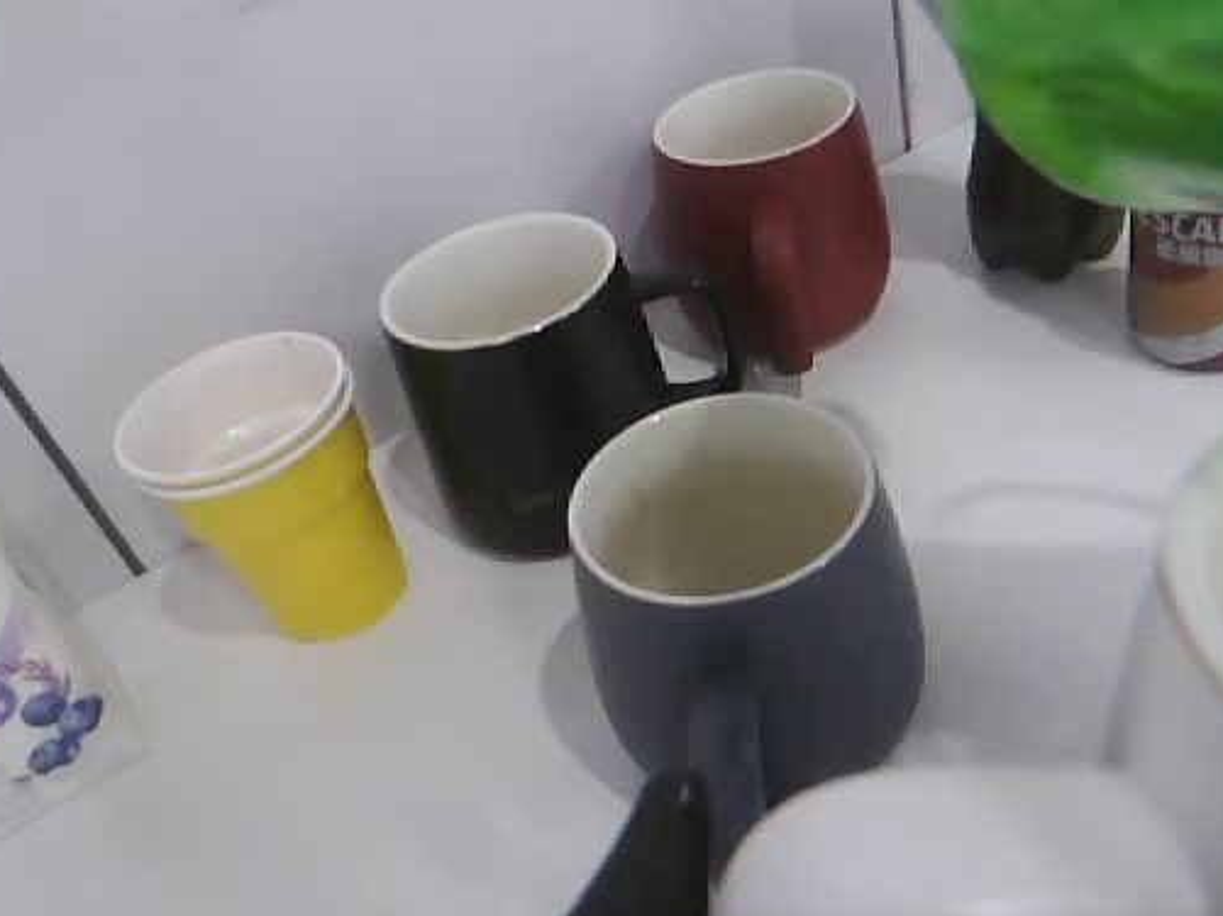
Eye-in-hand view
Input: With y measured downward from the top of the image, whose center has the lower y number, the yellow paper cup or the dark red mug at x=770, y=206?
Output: the dark red mug
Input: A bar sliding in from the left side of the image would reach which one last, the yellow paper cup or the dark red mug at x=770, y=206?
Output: the dark red mug
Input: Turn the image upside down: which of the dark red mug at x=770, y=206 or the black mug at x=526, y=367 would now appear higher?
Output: the black mug
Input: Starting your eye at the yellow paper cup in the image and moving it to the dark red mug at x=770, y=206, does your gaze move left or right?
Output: right
